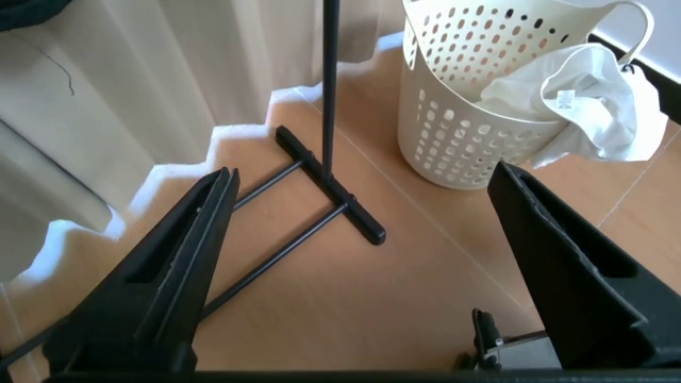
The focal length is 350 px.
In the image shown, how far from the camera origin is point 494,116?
0.605 m

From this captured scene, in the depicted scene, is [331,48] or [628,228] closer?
[331,48]

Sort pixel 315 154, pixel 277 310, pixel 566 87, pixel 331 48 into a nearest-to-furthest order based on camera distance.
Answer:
1. pixel 331 48
2. pixel 566 87
3. pixel 277 310
4. pixel 315 154

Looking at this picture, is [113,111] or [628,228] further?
[628,228]

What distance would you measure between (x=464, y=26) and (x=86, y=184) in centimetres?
90.6

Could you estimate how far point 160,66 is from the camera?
0.659 m

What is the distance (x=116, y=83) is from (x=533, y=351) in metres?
0.801

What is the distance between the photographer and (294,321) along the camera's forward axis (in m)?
0.736

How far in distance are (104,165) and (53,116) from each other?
153 millimetres

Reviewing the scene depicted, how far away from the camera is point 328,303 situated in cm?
75.6

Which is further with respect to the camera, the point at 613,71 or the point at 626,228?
the point at 626,228

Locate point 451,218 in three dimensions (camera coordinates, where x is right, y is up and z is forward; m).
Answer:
(0.286, -0.068, 0.861)

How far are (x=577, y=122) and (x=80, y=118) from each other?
0.865 m

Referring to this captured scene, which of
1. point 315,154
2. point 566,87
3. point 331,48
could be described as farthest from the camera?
point 315,154

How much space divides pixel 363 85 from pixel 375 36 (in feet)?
0.462

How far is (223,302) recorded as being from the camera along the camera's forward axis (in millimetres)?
737

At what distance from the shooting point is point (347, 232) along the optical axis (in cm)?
83.5

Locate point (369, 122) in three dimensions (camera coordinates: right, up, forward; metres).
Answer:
(0.097, 0.193, 0.997)

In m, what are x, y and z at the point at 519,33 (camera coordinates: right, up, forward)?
(0.444, 0.379, 0.839)

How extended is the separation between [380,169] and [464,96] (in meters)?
0.348

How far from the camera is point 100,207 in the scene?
2.463 ft

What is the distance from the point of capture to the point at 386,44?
116.6 cm

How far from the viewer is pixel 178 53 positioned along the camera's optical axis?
2.303 feet
